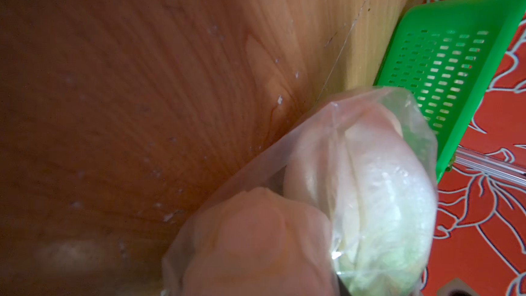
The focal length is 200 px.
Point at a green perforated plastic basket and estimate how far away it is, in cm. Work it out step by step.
Pixel: (451, 38)
Endpoints: (394, 31), (491, 79)
Size in pixels = √((491 − 394)² + (79 − 31)²) = 108 px
True size ≈ 11.0 cm
Depth = focal length × true size ÷ size in pixels = 200 × 11.0 ÷ 108 = 20.4 cm
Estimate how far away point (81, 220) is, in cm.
5.7
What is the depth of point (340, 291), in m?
0.072
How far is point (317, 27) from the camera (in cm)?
11.5
